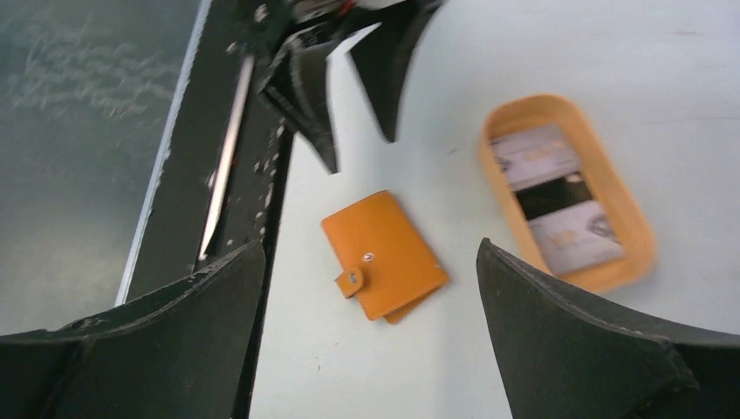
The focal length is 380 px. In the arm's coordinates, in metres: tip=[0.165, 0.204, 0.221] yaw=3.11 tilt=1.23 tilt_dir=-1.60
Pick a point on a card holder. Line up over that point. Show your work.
Card holder: at (393, 272)
Spot straight below the gripper: (370, 301)
Offset right in the picture ≈ 0.020 m
Offset up in the picture ≈ 0.025 m
Picture right, in the arm's axes = (cos(yaw), sin(yaw)) = (cos(3.11), sin(3.11)) = (-1.000, 0.032)
Picture up, in the arm's axes = (-sin(yaw), cos(yaw)) = (-0.032, -1.000)
Move = offset right × picture right + offset up × picture up = 0.020 × (-1.000, 0.032) + 0.025 × (-0.032, -1.000) = (-0.021, -0.024) m
Goal = tip + move = (0.165, 0.204) + (-0.021, -0.024) = (0.144, 0.180) m
Distance to move = √((-0.021)² + (-0.024)²) = 0.032 m
Lined up already (within 0.02 m)? 0.032 ≥ 0.02, so no
